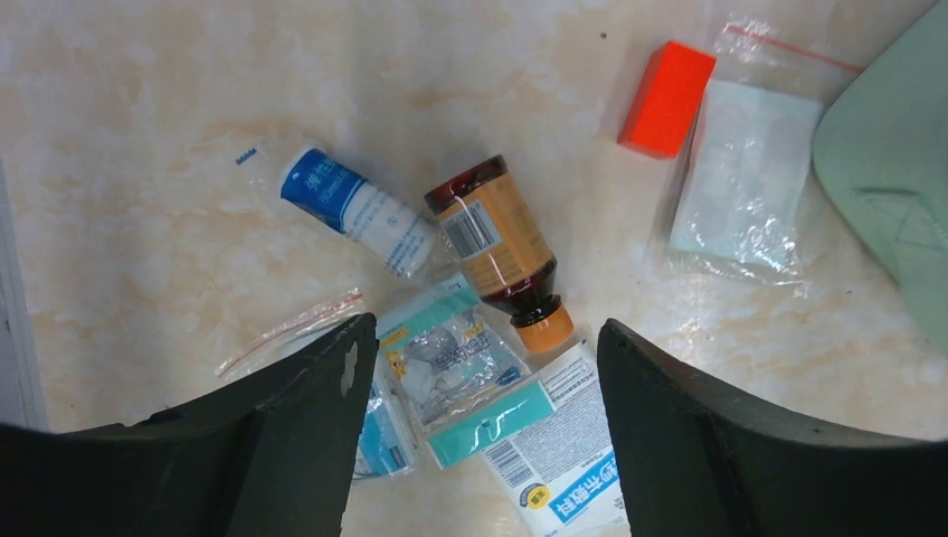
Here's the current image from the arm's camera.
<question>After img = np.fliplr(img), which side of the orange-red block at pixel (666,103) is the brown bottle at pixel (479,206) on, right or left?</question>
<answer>right</answer>
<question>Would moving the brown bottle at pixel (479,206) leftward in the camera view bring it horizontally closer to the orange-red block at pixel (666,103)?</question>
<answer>no</answer>
